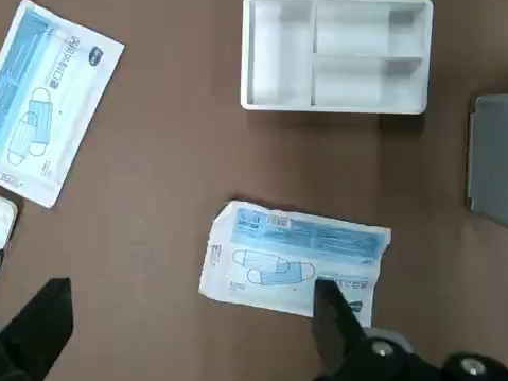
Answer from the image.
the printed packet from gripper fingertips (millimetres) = 432
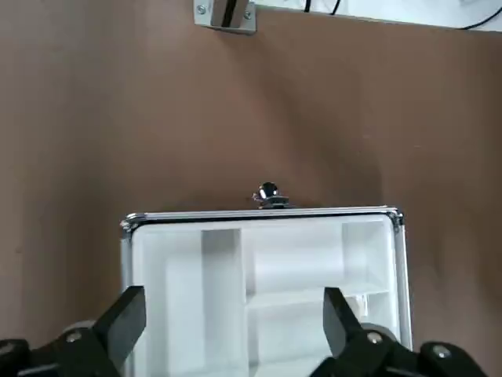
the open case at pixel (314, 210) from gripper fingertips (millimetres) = 132
